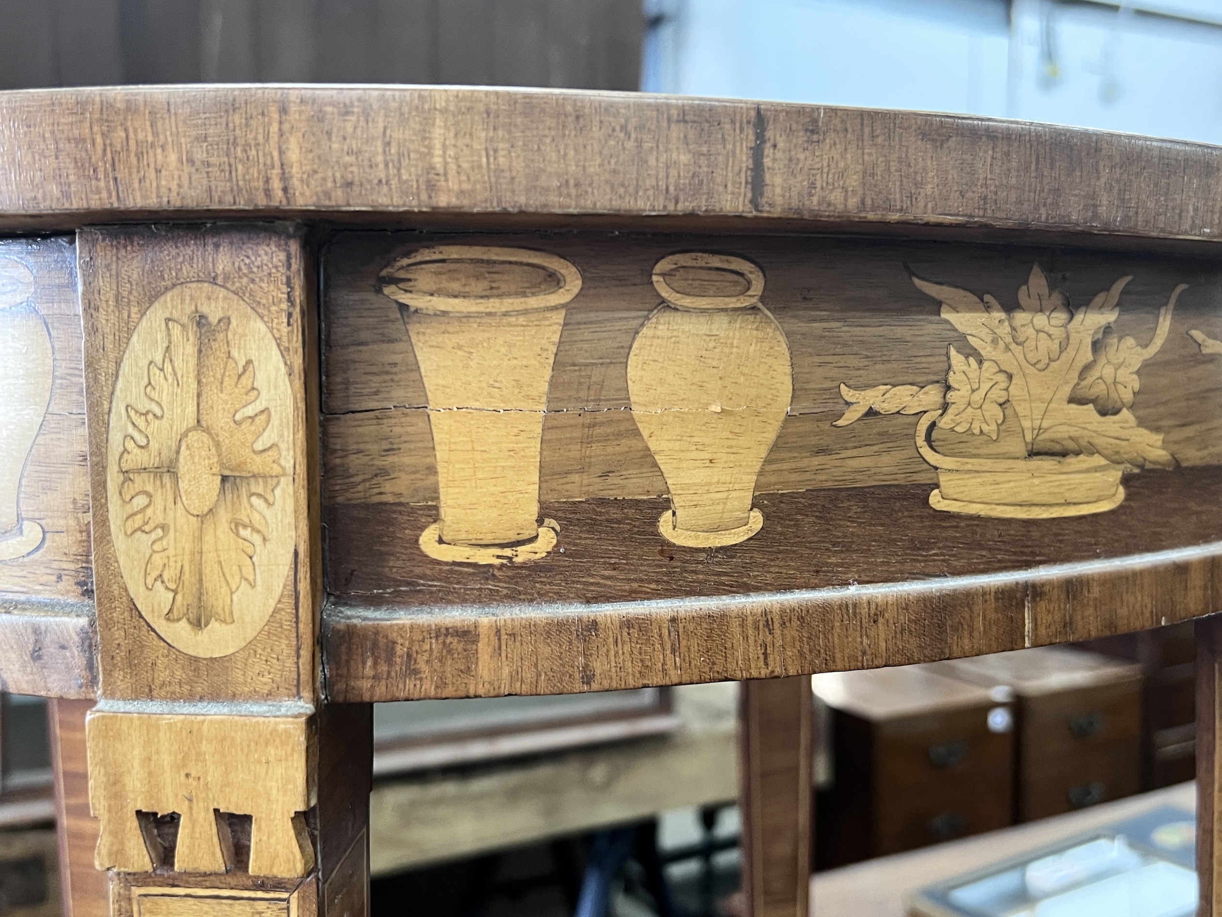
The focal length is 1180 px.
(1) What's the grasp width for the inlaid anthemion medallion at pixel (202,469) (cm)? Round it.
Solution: 4
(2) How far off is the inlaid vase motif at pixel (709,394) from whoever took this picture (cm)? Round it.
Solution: 25
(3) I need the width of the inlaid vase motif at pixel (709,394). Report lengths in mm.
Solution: 34
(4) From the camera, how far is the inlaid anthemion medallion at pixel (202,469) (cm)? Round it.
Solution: 23
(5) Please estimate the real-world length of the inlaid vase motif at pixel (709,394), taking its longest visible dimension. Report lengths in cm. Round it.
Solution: 6
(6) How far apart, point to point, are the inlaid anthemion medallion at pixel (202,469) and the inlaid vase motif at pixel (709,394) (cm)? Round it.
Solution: 10
